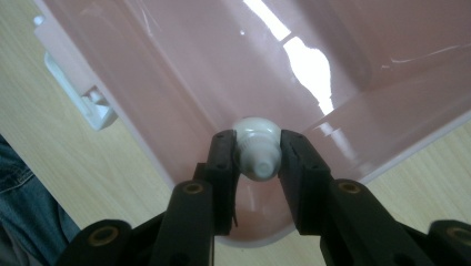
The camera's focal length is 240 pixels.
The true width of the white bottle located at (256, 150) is 0.017 metres.
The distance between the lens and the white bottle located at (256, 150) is 0.093 metres.
